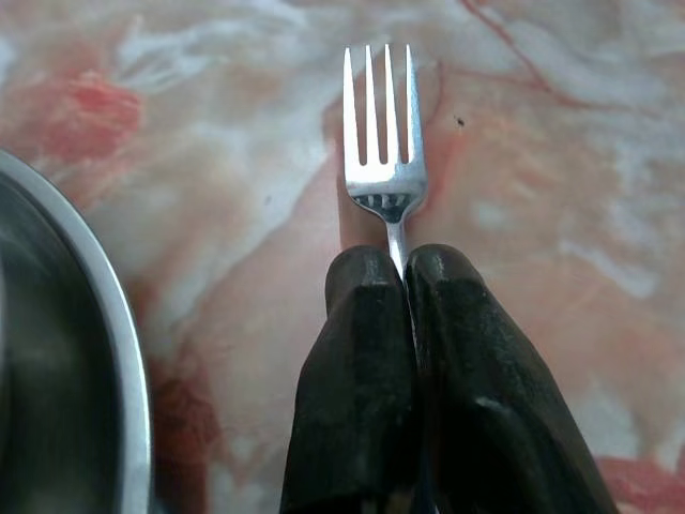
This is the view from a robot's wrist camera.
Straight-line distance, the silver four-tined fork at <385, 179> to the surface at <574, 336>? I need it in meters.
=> About 0.072 meters
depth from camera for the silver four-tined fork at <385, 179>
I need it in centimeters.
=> About 12.4 centimeters
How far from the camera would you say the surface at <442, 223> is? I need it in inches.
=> About 5.5 inches
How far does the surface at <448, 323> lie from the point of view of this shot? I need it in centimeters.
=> About 6.6 centimeters
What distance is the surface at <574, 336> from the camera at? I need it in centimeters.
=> About 12.4 centimeters
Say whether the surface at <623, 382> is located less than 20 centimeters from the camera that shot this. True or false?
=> True
